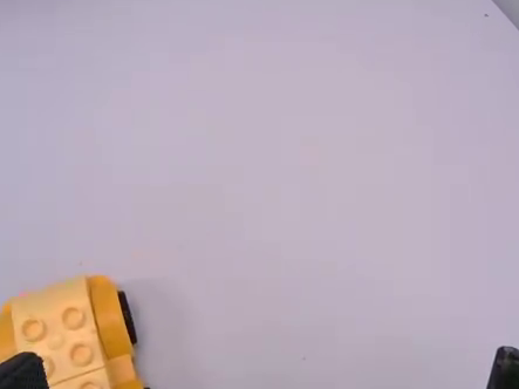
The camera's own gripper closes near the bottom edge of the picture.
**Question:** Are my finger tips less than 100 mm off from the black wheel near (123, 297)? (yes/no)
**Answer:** No.

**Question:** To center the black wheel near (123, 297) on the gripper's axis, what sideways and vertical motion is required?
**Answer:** Left 69 mm, down 63 mm.

